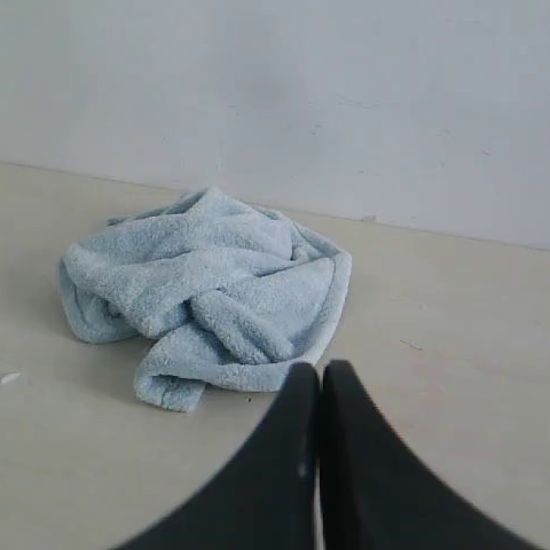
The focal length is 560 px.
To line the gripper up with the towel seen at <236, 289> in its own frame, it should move 7 centimeters to the left and 12 centimeters down.
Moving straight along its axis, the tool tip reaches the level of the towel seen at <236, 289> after 33 centimeters.
